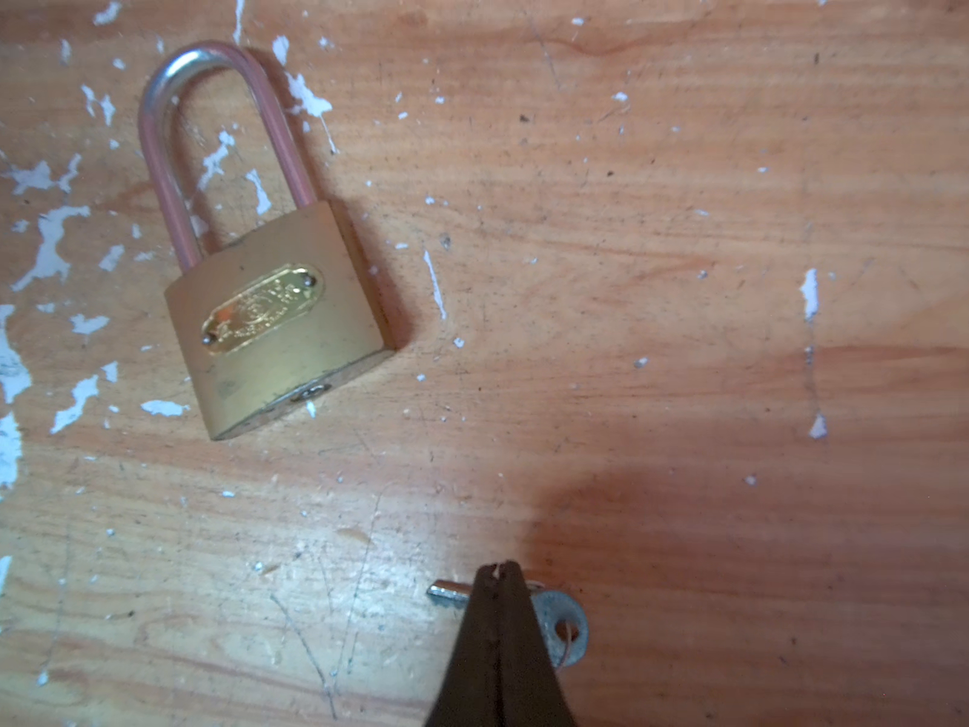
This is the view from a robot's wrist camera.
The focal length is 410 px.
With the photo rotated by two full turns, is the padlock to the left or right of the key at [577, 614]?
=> Left.
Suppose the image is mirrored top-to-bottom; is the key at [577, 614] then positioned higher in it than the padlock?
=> Yes.
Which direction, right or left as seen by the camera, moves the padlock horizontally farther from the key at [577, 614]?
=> Left.
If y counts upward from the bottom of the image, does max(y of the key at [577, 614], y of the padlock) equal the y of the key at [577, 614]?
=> No.
